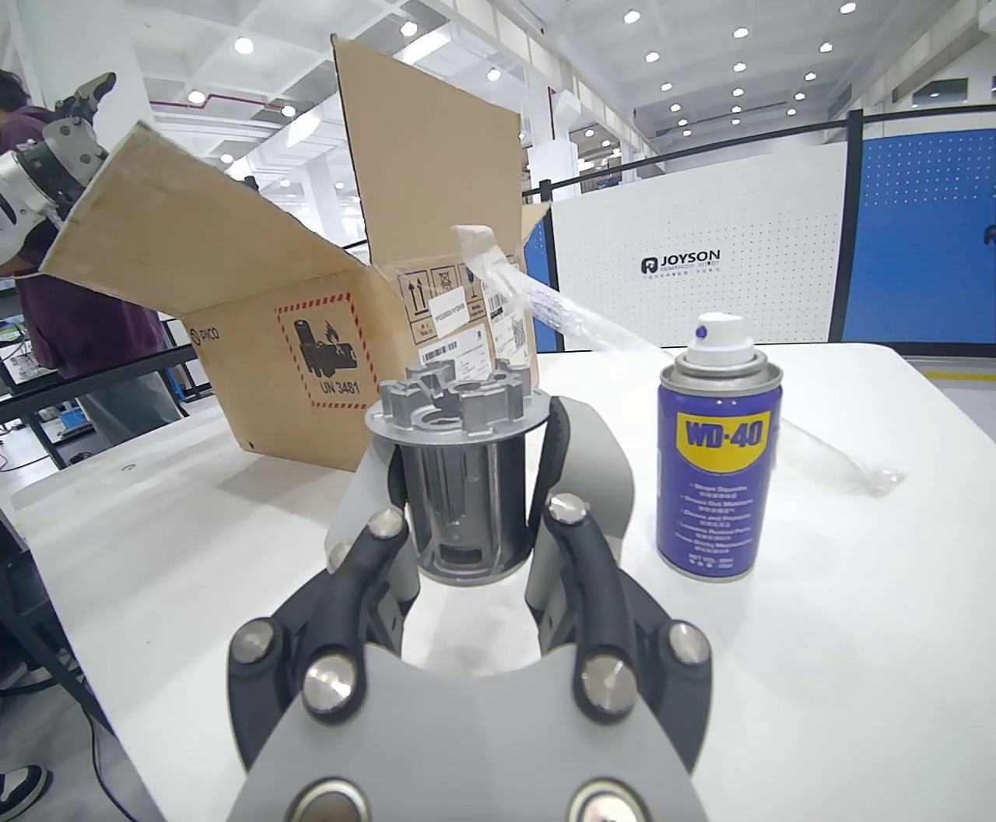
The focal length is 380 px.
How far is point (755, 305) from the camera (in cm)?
196.0
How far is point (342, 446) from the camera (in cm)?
32.7
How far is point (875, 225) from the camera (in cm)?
153.0
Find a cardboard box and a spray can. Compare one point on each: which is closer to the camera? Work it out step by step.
Cardboard box: pixel (296, 329), depth ≈ 28.8 cm
Spray can: pixel (720, 392), depth ≈ 13.5 cm
Compare the depths: 13.5 < 28.8
Closer to the camera: spray can
